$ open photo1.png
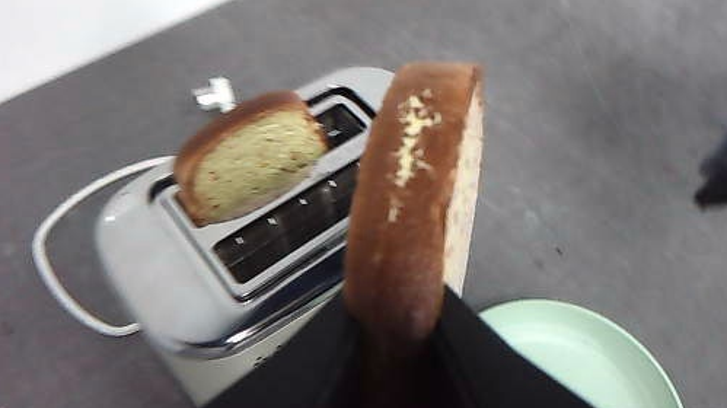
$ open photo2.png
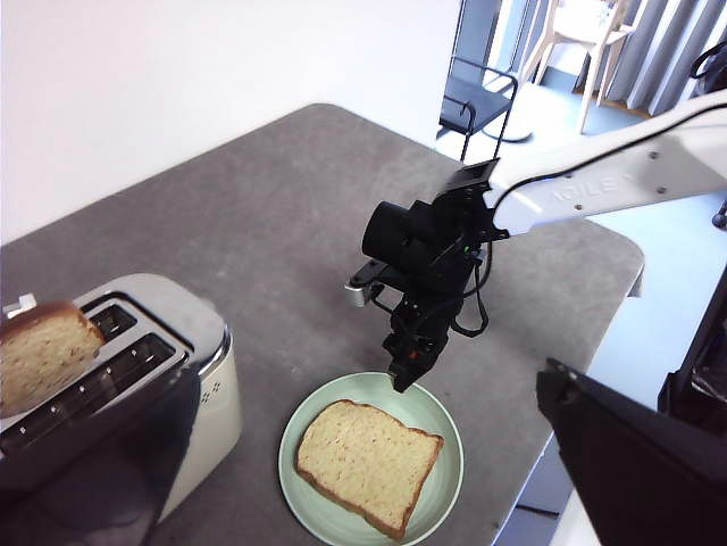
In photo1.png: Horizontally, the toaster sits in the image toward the left.
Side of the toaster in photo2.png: left.
